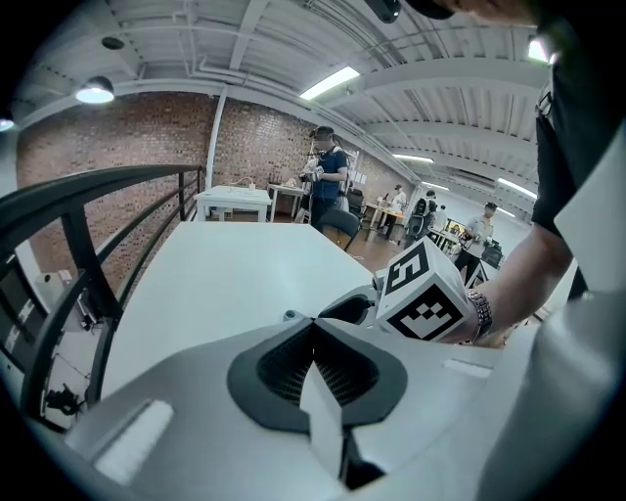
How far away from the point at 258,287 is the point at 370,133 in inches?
184.55

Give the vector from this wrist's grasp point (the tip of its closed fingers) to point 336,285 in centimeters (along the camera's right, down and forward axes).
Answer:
(5.1, 4.1, 26.1)

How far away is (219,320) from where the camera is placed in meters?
0.206

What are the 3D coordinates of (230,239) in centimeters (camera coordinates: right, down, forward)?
(-27.8, -3.1, 45.4)

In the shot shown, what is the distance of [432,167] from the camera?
4001mm

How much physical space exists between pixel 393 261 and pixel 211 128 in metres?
3.507

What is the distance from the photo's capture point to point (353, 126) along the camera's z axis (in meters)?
2.992

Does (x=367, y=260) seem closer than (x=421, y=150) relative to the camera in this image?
Yes

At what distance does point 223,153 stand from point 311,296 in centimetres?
332.3

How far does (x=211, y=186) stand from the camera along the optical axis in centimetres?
248.1

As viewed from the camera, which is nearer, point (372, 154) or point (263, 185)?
point (263, 185)

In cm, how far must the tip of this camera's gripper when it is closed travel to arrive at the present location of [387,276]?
8.2

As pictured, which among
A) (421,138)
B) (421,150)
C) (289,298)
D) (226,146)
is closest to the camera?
(289,298)

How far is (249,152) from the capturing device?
8.500ft

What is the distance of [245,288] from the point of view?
291 millimetres

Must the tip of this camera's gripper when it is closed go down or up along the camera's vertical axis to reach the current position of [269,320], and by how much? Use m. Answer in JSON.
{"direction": "down", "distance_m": 0.073}

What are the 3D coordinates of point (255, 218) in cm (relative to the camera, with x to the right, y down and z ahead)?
(-123.1, -63.2, 298.4)

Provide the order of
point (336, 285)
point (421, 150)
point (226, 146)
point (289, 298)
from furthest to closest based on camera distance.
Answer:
point (421, 150), point (226, 146), point (336, 285), point (289, 298)

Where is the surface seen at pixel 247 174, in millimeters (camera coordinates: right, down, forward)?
(-1394, -1566, 2792)

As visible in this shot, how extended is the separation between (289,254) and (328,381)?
0.389m

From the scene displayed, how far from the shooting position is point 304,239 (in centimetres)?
59.3

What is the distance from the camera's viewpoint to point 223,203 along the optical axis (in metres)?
1.008

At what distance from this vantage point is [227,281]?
0.957 ft

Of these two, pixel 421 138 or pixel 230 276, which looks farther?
pixel 421 138

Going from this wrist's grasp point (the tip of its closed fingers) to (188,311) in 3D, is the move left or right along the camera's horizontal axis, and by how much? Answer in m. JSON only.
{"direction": "left", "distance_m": 0.223}

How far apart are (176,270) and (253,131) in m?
3.377

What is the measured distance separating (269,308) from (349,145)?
4.584 m
